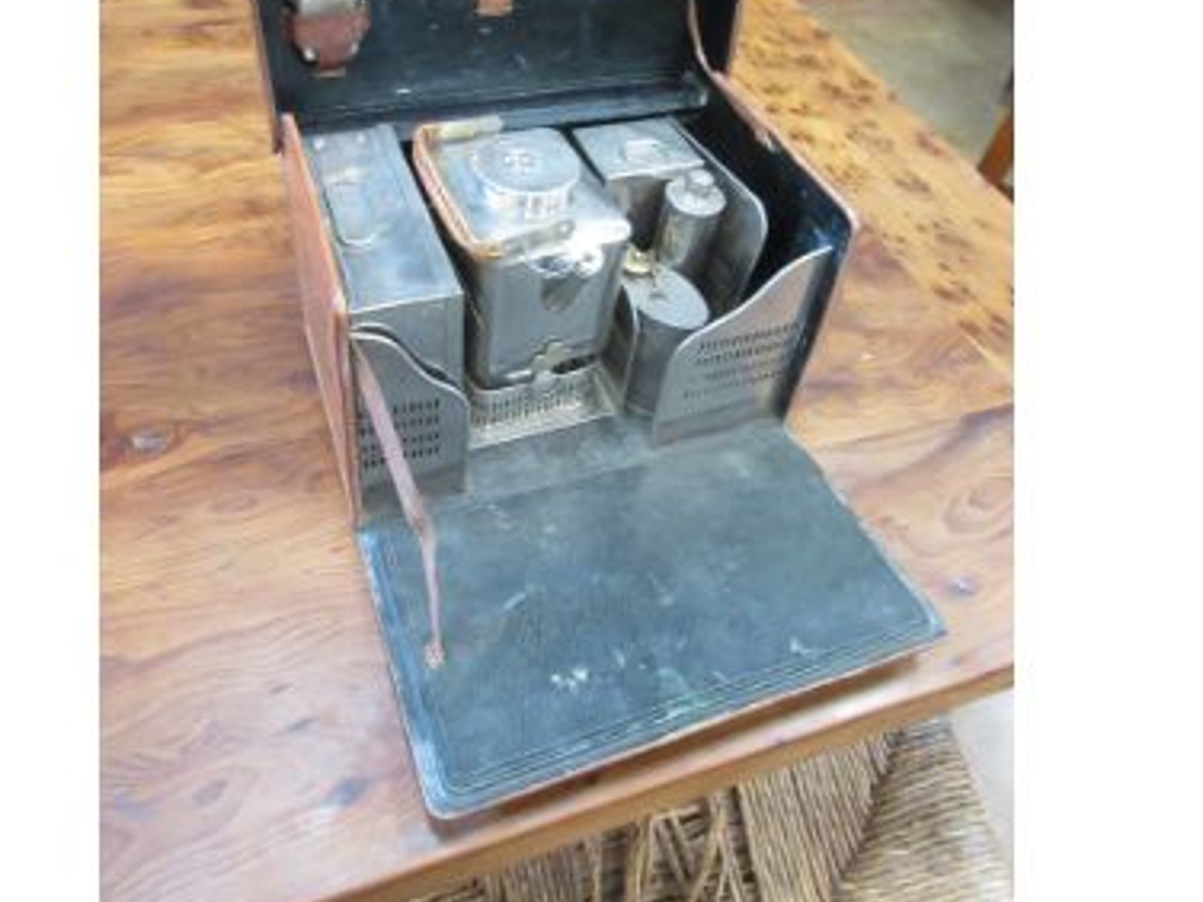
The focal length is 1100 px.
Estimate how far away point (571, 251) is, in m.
0.53
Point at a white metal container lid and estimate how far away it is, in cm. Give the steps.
Pixel: (529, 174)
Edge pixels: (471, 164), (577, 180)
Span in the image = √((577 − 471)² + (180 − 164)²) = 107 px
True span ≈ 5.3 cm
Depth = focal length × true span / span in the image = 1100 × 5.3 / 107 = 54.5 cm
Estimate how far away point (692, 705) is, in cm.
47.5
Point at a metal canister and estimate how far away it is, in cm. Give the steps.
Pixel: (654, 327)
Edge pixels: (641, 411), (663, 267)
Span in the image = √((663 − 641)² + (411 − 267)²) = 146 px
True span ≈ 7.6 cm
Depth = focal length × true span / span in the image = 1100 × 7.6 / 146 = 57.3 cm
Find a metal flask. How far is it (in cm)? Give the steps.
Pixel: (526, 247)
Edge pixels: (491, 126), (561, 366)
Span in the image = √((561 − 491)² + (366 − 126)²) = 250 px
True span ≈ 12.2 cm
Depth = focal length × true span / span in the image = 1100 × 12.2 / 250 = 53.7 cm
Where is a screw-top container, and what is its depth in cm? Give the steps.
Pixel: (689, 222)
Edge pixels: (676, 270), (702, 171)
Span in the image = √((702 − 676)² + (270 − 171)²) = 102 px
True span ≈ 5.5 cm
Depth = focal length × true span / span in the image = 1100 × 5.5 / 102 = 59.3 cm
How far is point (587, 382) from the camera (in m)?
0.60
